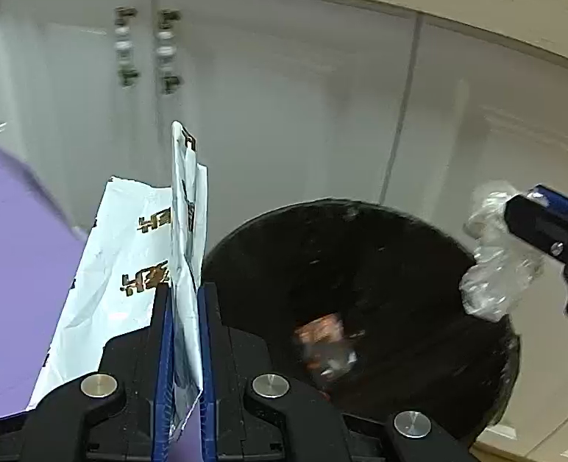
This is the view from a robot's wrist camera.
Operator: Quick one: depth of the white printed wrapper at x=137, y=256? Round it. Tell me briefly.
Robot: Maybe 13cm.
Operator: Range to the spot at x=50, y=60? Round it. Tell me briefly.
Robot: 68cm.
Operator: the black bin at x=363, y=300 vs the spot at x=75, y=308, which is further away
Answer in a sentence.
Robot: I think the black bin at x=363, y=300.
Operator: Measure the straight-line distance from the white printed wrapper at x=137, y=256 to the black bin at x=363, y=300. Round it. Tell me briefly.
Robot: 40cm
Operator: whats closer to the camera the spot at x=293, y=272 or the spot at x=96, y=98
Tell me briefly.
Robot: The spot at x=293, y=272.
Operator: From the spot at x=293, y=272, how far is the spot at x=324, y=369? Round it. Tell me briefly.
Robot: About 12cm apart.
